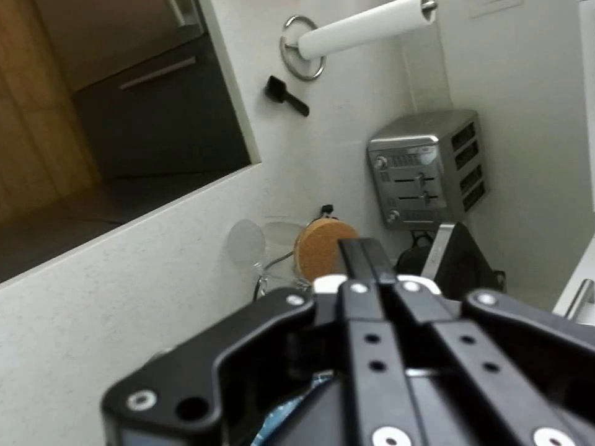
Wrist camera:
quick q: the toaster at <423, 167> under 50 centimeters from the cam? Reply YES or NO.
NO
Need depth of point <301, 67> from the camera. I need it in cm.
The camera is 96.8 centimeters from point <301, 67>.
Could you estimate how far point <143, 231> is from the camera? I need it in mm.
Point <143, 231> sits about 731 millimeters away.
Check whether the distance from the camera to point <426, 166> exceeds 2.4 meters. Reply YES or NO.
NO
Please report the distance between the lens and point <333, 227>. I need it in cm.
71.6 centimeters from the camera.
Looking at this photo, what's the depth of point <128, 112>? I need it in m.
Around 1.174 meters.
